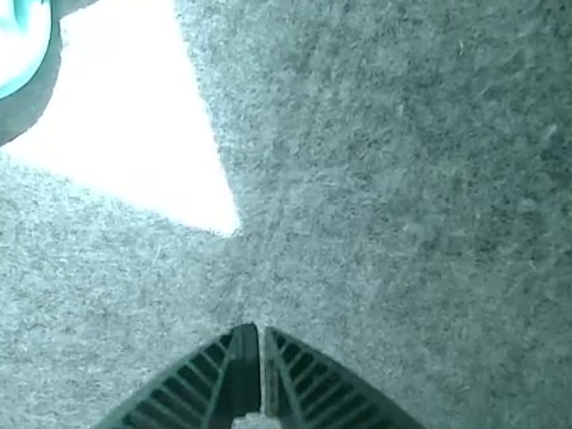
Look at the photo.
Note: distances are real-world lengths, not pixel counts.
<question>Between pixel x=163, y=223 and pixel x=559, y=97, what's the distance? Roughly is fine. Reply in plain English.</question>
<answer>Around 0.15 meters, point to point.</answer>
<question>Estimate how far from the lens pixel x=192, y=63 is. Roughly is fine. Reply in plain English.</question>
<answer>Approximately 0.21 meters.</answer>
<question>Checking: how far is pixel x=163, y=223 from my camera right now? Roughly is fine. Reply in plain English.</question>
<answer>It's 0.22 meters away.</answer>
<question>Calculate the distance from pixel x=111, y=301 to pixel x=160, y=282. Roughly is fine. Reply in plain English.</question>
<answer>~0.02 meters</answer>
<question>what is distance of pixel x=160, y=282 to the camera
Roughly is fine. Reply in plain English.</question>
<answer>The depth is 0.23 meters.</answer>
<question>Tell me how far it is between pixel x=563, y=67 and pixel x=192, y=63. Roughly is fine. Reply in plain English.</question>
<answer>roughly 0.13 meters</answer>
